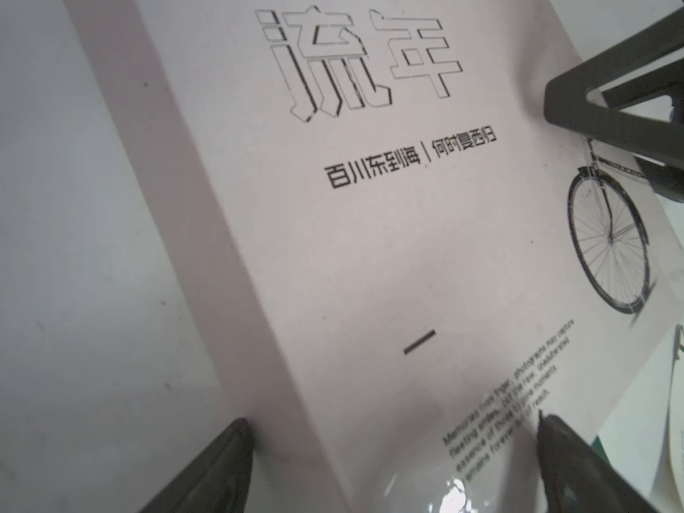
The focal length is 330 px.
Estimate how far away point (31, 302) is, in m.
0.09
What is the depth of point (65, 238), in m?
0.10
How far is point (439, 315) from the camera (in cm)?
9.9
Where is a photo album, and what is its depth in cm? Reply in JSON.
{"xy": [390, 255], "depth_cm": 9.6}
